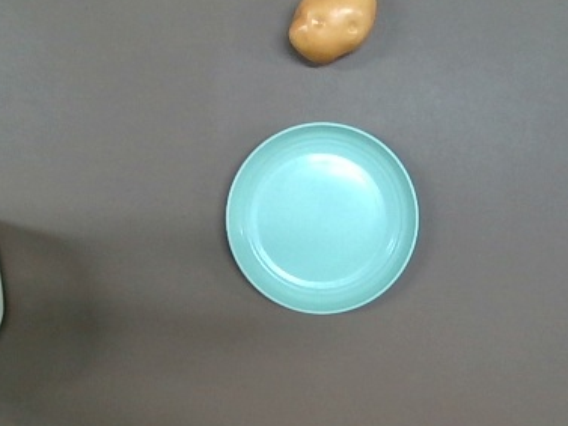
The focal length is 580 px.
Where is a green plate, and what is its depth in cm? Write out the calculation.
Position in the image: (324, 216)
Opposite edges: (225, 218), (418, 218)
Size in pixels = 418 - 225 = 193 px
Actual size ≈ 19.9 cm
Depth = focal length × actual size / size in pixels = 580 × 19.9 / 193 = 59.8 cm
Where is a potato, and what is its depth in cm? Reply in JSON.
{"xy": [332, 20], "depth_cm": 54.1}
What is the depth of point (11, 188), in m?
0.61
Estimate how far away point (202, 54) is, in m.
0.60
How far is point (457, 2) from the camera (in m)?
0.59
